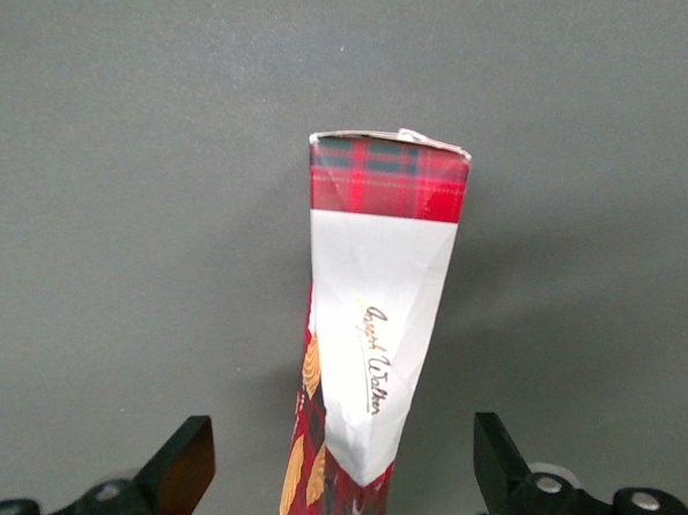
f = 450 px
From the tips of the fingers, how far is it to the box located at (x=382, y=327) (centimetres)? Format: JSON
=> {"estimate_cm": 6.2}
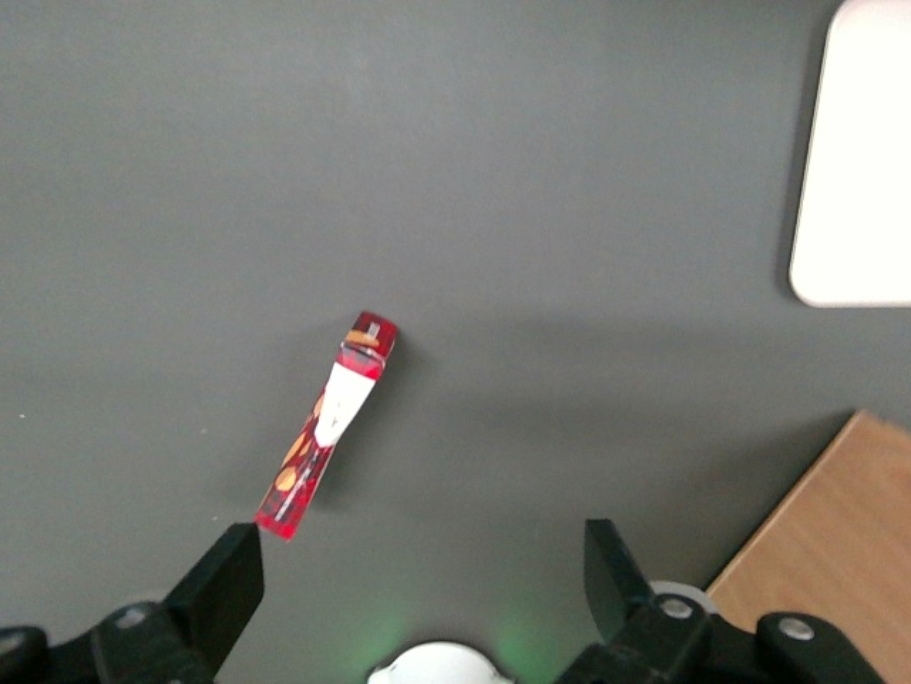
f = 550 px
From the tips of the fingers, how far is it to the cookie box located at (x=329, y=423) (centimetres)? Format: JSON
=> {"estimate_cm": 32.9}
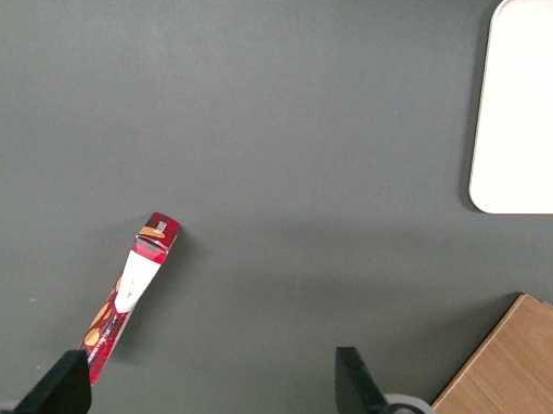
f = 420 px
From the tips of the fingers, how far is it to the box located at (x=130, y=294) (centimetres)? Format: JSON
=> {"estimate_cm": 34.4}
